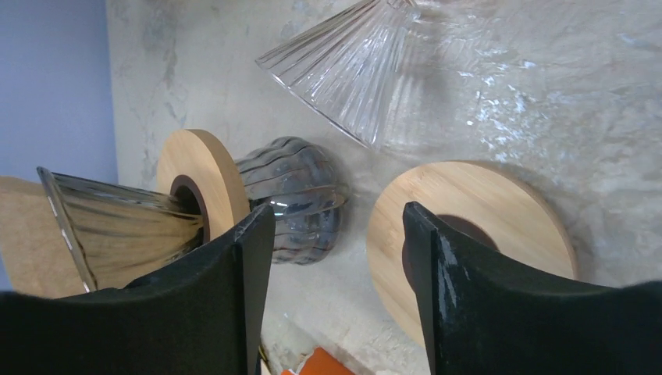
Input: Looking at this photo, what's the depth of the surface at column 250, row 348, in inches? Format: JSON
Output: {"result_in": 5}
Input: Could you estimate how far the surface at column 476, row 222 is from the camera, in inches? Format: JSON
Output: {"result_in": 7}
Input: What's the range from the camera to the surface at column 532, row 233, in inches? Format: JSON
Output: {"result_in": 6}
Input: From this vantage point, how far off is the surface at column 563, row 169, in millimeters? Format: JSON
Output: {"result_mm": 167}
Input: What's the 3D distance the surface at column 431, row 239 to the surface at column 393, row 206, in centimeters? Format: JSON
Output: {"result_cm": 8}
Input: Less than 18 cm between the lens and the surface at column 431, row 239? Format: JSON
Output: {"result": true}
